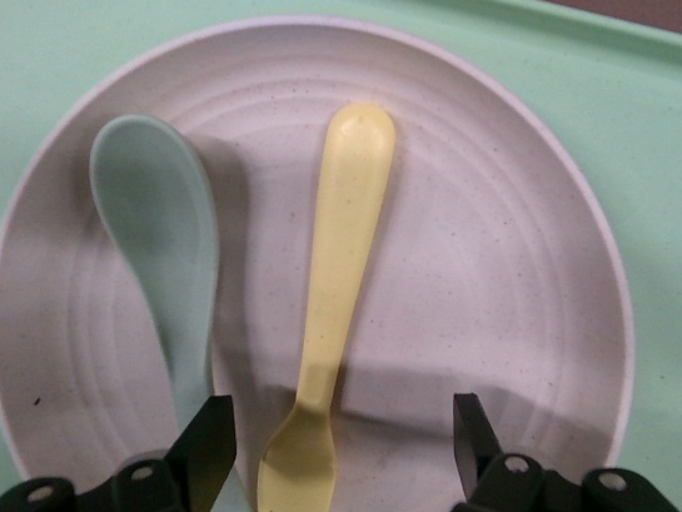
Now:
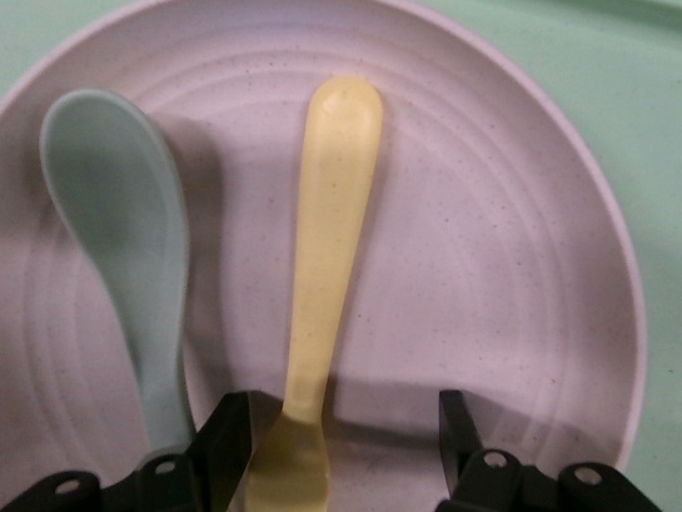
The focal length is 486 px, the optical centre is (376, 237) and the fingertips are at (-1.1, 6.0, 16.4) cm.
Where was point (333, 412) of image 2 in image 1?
[342, 406]
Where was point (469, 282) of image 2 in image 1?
[474, 291]
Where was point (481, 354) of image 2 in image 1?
[484, 359]
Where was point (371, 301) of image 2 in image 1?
[381, 307]
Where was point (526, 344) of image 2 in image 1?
[526, 350]
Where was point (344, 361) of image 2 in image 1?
[354, 360]
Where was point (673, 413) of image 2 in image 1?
[665, 417]
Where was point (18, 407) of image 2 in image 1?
[61, 399]
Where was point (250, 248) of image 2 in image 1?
[273, 257]
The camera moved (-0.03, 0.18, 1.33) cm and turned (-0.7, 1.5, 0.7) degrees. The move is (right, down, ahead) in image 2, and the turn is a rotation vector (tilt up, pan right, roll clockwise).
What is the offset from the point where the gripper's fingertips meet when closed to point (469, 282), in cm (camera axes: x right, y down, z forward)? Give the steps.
Same point in image 1: (474, 291)
Lens distortion: small
With the camera's turn undone = (474, 291) rotated by (0.7, -1.5, -0.7) degrees = (461, 284)
Shift in x = 461 - 469 = -8 px, too small to triangulate
Depth by eye ≈ 14.4 cm
Right of the camera = (x - centre x) × depth / focal length = (469 - 376) × 14.4 / 486 = 2.8 cm
Down from the camera = (y - centre y) × depth / focal length = (282 - 237) × 14.4 / 486 = 1.3 cm
From the fingertips = (right, down, depth) - fingertips = (2.8, 1.3, 14.4) - (-1.1, 6.0, 16.4) = (3.9, -4.7, -2.0) cm
Between the fingers? no
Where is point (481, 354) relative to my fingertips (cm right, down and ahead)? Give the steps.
Same point in image 1: (484, 359)
Lens distortion: small
With the camera's turn undone = (484, 359) rotated by (0.7, -1.5, -0.7) degrees = (472, 351)
Shift in x = 472 - 481 = -9 px, too small to triangulate
Depth by eye ≈ 14.6 cm
Right of the camera = (x - centre x) × depth / focal length = (481 - 376) × 14.6 / 486 = 3.2 cm
Down from the camera = (y - centre y) × depth / focal length = (354 - 237) × 14.6 / 486 = 3.5 cm
From the fingertips = (right, down, depth) - fingertips = (3.2, 3.5, 14.6) - (-1.1, 6.0, 16.4) = (4.3, -2.5, -1.8) cm
Between the fingers? no
